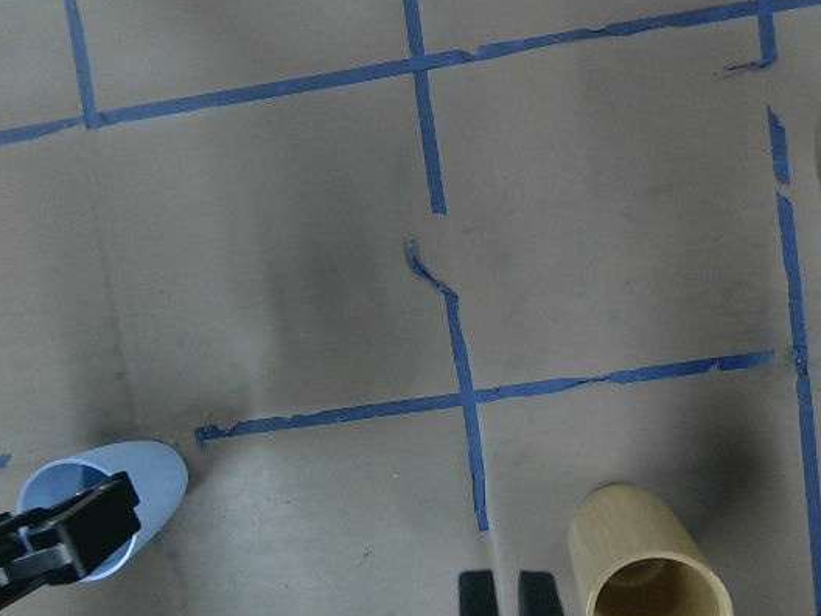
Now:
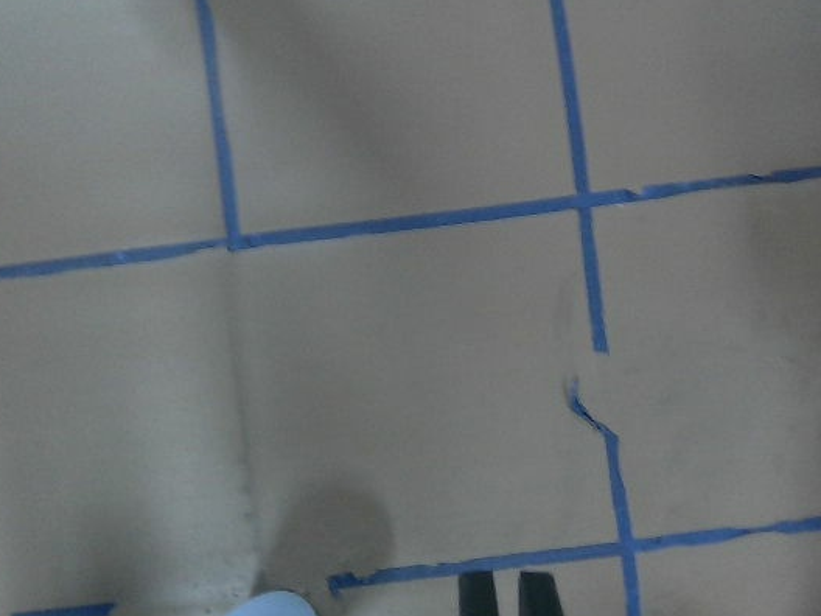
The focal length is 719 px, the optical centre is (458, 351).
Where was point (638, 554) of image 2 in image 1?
[478, 404]
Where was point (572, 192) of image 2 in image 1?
[408, 55]
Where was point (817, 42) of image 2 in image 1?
out of view
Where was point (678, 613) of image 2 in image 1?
[519, 460]
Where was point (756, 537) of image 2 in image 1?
[593, 388]
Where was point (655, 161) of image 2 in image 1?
[487, 19]
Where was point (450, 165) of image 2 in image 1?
[288, 33]
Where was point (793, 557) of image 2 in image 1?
[629, 407]
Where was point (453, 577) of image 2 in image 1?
[308, 429]
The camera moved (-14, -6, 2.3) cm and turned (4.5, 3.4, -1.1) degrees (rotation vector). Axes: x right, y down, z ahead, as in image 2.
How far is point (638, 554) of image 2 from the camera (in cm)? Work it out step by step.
In image 1: (478, 404)
Lens distortion: small
With the camera's turn undone = (478, 404) rotated by (-4.5, -3.4, 1.1) degrees = (434, 461)
Parallax in x = 434 − 638 = -204 px
Pixels from centre = 434 − 458 = -24 px
Depth = (focal length × move right − pixels from centre × move ahead) ÷ parallax = (719 × (-14) − (-24) × 2.3) ÷ (-204) = (-10066 − (-55.2)) ÷ (-204) = -10010.8 ÷ (-204) = 49.1 cm
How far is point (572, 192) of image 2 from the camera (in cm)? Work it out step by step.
In image 1: (408, 55)
Lens distortion: small
With the camera's turn undone = (408, 55) rotated by (-4.5, -3.4, 1.1) degrees = (372, 116)
Parallax in x = 372 − 572 = -200 px
Pixels from centre = 372 − 458 = -86 px
Depth = (focal length × move right − pixels from centre × move ahead) ÷ parallax = (719 × (-14) − (-86) × 2.3) ÷ (-200) = (-10066 − (-197.8)) ÷ (-200) = -9868.2 ÷ (-200) = 49.3 cm
